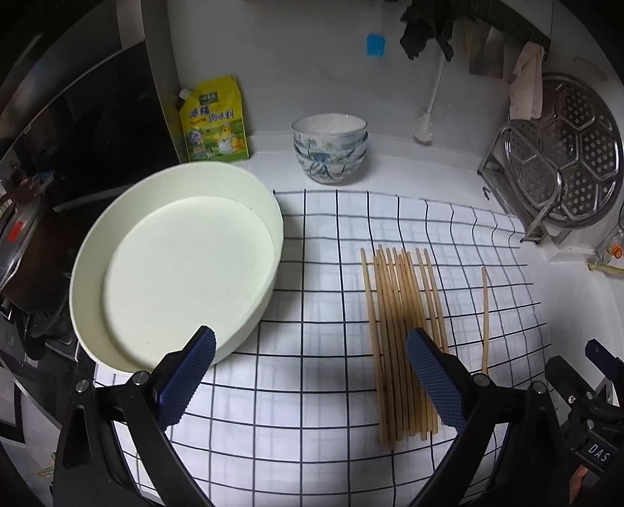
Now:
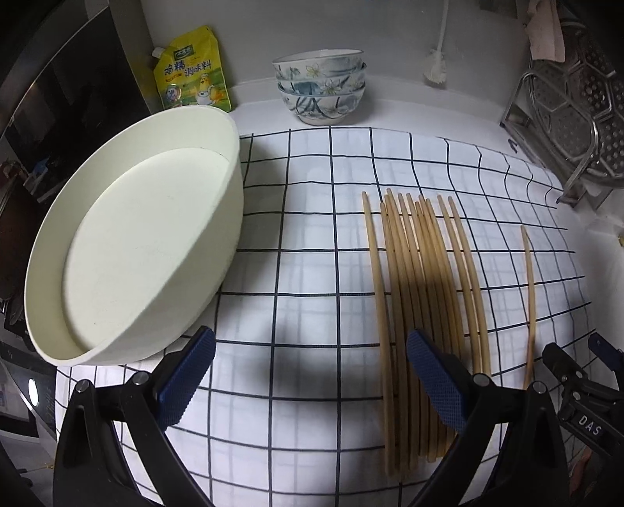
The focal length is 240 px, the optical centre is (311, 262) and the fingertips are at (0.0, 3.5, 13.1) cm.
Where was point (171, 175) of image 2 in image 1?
[208, 221]
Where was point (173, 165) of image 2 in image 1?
[208, 212]
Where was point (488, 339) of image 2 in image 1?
[449, 352]
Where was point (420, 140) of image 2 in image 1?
[405, 202]
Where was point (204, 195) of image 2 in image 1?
[243, 244]
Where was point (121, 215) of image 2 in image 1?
[164, 250]
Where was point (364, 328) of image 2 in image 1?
[362, 345]
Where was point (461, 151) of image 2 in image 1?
[437, 210]
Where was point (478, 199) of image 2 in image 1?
[448, 248]
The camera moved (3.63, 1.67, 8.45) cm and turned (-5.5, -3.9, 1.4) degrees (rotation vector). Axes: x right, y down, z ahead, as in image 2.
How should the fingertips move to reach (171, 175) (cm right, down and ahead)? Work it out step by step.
Same point in image 1: (208, 221)
Lens distortion: too large to triangulate
Depth ≈ 22.7 cm
Right of the camera ≈ -16.0 cm
Down from the camera ≈ -9.9 cm
Offset = (right, down, depth) - fingertips = (-16.0, -9.9, 22.7) - (0.0, 3.5, 13.1) = (-16.0, -13.4, 9.6) cm
Between the fingers? no
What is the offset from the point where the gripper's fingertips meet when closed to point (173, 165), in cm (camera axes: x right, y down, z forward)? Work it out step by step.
Same point in image 1: (208, 212)
Lens distortion: too large to triangulate
Depth ≈ 23.5 cm
Right of the camera ≈ -16.6 cm
Down from the camera ≈ -11.5 cm
Offset = (right, down, depth) - fingertips = (-16.6, -11.5, 23.5) - (0.0, 3.5, 13.1) = (-16.6, -15.0, 10.4) cm
Between the fingers? no
